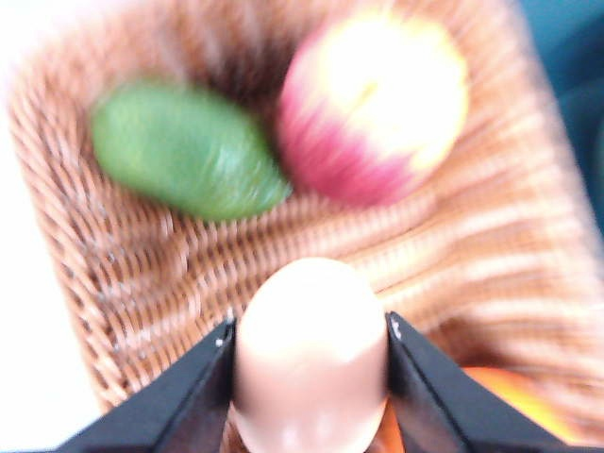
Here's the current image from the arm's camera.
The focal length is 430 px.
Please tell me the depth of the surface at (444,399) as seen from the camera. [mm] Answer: 81
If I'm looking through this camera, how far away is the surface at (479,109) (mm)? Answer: 182
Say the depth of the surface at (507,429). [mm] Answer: 72
